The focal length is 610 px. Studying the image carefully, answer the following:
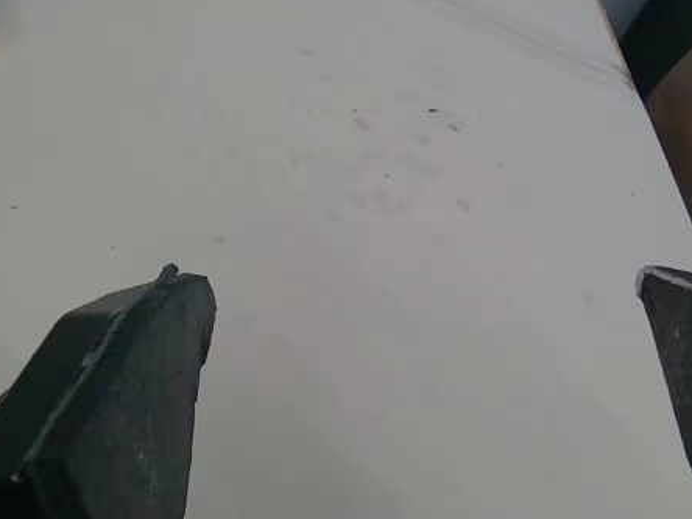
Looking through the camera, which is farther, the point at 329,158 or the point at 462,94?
the point at 462,94

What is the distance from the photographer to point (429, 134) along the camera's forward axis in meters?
0.281

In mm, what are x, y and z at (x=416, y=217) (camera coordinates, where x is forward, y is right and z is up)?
(233, 26, 16)

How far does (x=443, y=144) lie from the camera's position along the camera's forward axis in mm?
279

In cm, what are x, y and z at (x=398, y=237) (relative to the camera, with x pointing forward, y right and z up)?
(22.0, 1.8, 0.8)

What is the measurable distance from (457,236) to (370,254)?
4.4 cm

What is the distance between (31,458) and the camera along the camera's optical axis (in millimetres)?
55

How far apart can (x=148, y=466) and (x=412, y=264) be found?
0.149 m

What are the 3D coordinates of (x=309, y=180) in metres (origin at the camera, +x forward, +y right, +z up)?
(0.226, -0.014, 0.029)

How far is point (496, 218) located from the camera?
0.251 metres

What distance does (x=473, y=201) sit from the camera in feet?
0.831

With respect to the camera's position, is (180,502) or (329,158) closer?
(180,502)

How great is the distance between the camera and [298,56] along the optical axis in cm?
28.9

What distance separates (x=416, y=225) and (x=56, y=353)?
17.5 centimetres

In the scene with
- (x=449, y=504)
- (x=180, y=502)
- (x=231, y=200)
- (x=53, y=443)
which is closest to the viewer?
(x=53, y=443)

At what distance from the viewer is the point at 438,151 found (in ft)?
0.897

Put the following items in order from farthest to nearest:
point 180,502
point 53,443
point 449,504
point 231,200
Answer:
1. point 231,200
2. point 449,504
3. point 180,502
4. point 53,443

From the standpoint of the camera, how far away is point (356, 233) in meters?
0.213

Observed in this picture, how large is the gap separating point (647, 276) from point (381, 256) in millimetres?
121

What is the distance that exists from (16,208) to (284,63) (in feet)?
0.487

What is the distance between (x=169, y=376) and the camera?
0.081 m

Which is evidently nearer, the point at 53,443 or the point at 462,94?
the point at 53,443

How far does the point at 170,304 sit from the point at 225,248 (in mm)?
103
